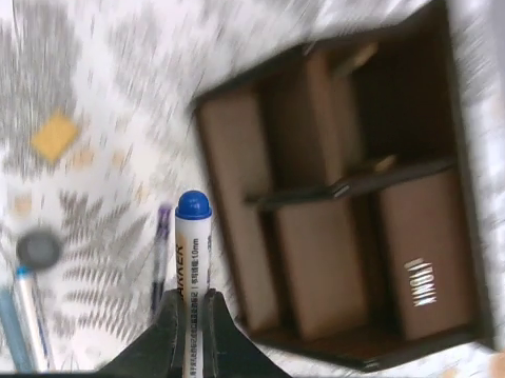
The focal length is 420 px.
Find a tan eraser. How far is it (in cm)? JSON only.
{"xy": [58, 133], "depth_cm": 30.7}
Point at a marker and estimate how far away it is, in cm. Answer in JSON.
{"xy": [194, 212], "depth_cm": 13.0}
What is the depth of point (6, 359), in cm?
32.8
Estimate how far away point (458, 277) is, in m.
0.239
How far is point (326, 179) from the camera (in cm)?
22.2
